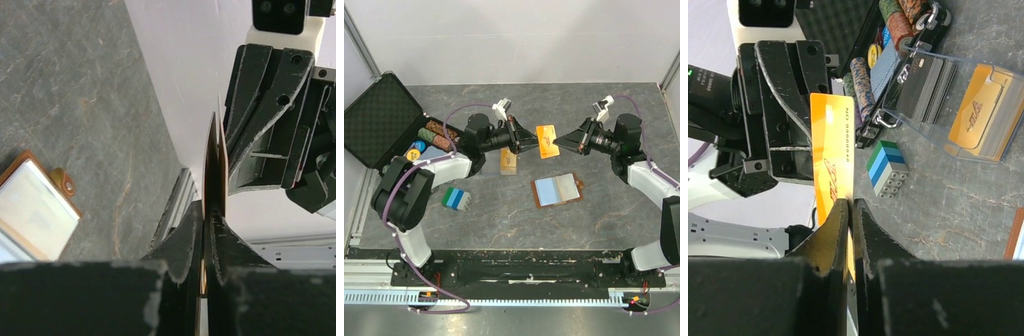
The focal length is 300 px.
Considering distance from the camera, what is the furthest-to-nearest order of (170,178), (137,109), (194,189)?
(194,189) > (170,178) > (137,109)

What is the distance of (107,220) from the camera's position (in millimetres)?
437

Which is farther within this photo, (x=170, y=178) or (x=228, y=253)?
(x=170, y=178)

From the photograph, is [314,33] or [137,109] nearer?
[314,33]

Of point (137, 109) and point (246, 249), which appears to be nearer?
point (246, 249)

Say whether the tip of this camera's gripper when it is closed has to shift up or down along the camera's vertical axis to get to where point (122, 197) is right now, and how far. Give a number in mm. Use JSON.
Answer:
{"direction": "down", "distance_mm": 26}

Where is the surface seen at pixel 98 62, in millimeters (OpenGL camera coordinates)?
(-102, 158, -471)

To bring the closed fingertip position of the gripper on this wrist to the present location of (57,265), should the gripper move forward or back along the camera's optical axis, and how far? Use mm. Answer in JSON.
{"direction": "back", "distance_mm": 113}

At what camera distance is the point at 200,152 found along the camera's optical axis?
74.3cm

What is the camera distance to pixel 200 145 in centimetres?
73.3

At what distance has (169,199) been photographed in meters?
0.664

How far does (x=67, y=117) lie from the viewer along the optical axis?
389 millimetres

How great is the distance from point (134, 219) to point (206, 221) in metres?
0.400

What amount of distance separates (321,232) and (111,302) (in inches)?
35.07

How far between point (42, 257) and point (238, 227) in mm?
643

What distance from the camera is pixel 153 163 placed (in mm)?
604

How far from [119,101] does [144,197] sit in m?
0.168

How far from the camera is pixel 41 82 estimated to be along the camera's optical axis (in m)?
0.356

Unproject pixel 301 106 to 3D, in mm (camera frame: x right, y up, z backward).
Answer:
(97, 45, -210)

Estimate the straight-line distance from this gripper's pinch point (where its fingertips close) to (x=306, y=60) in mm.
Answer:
132

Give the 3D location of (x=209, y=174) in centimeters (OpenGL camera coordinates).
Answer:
(1.9, -0.3, -13.7)

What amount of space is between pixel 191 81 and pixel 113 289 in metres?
0.656

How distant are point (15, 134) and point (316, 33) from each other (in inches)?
11.28

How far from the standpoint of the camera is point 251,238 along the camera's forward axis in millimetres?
868

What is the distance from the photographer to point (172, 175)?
2.283ft

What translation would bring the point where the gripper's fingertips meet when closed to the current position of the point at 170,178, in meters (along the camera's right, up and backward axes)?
(-0.010, -0.005, -0.533)

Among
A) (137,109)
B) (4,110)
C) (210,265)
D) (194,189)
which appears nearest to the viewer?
(210,265)
